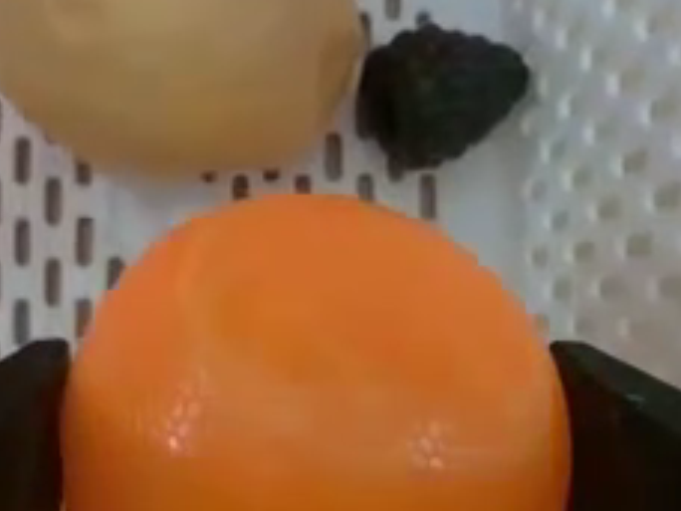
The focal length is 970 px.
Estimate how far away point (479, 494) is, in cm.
7.8
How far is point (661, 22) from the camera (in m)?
0.119
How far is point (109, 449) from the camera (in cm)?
8.5
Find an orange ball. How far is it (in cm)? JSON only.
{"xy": [318, 410], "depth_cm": 7.8}
